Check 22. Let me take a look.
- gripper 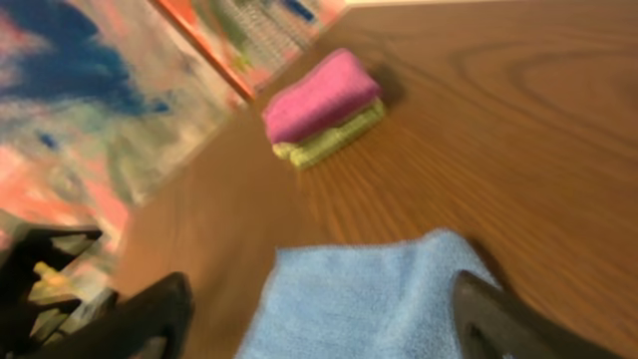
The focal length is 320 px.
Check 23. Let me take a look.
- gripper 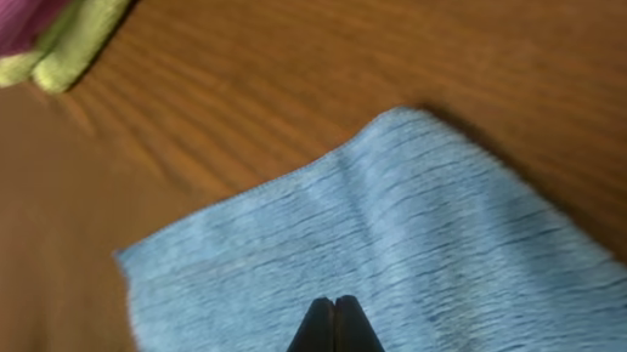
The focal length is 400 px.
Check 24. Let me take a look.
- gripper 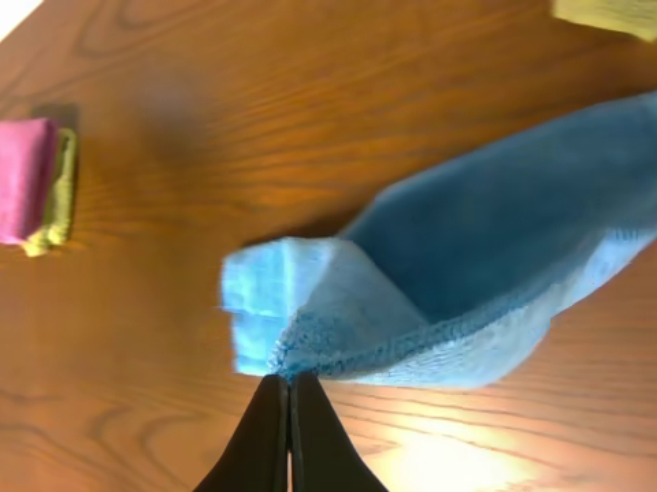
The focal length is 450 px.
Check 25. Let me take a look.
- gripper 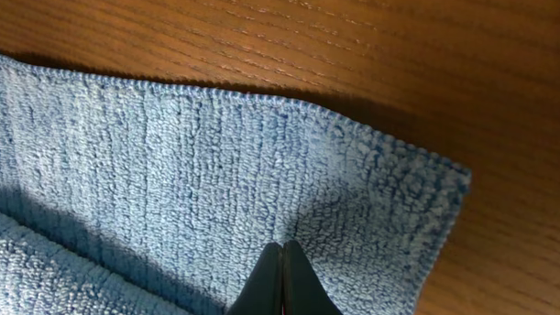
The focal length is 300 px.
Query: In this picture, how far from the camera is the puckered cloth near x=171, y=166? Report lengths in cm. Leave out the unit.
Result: 10.4
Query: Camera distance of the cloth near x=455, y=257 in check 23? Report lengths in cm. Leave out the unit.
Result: 15.4
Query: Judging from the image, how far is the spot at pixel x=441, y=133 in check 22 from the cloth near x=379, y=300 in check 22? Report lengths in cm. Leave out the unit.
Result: 17.2
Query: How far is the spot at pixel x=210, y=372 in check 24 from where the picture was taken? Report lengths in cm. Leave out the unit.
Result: 39.9
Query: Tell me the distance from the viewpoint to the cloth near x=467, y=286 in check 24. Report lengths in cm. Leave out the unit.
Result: 25.9
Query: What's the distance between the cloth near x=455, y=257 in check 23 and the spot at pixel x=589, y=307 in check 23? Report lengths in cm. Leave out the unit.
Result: 4.9
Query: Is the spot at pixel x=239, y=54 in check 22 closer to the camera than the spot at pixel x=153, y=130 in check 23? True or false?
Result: False.
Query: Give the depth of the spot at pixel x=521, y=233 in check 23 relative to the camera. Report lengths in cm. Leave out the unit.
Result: 14.6
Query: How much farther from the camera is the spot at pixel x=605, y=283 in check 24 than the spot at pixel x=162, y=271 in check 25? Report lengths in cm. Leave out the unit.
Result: 12.9
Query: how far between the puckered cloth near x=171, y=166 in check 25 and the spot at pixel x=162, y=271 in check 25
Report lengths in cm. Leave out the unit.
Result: 4.6
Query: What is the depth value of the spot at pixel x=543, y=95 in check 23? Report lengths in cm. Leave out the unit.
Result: 15.8
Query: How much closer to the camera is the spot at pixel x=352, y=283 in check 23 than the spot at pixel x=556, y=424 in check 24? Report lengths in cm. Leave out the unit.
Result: 7.8
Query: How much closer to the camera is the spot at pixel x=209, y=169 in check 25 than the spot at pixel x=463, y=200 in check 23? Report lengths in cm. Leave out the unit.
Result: 5.4
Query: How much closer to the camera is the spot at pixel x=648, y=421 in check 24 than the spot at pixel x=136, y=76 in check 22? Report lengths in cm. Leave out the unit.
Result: 73.9
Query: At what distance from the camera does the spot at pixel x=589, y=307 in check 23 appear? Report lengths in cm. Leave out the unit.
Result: 13.6
